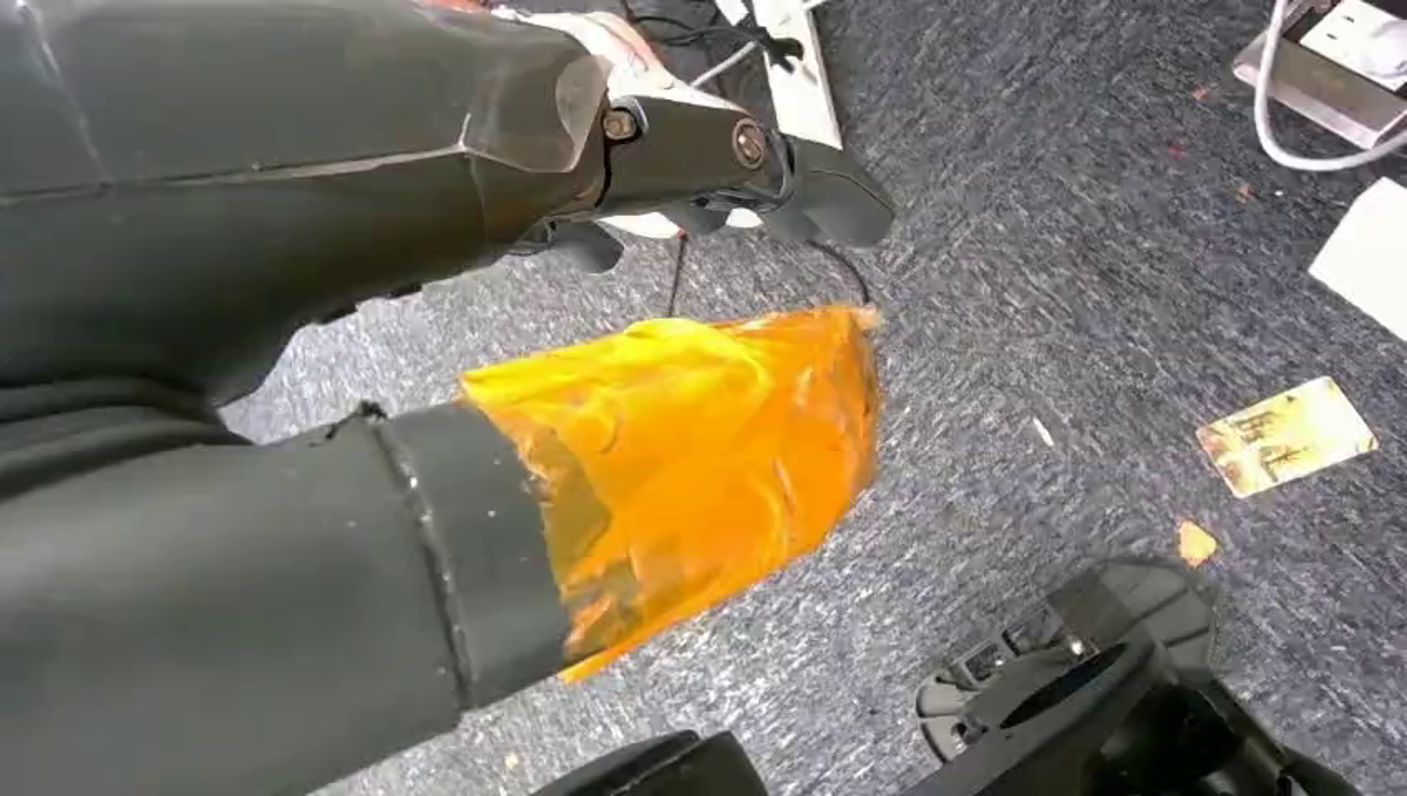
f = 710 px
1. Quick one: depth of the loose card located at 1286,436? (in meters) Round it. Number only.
0.46
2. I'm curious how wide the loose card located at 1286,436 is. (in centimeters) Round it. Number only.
5
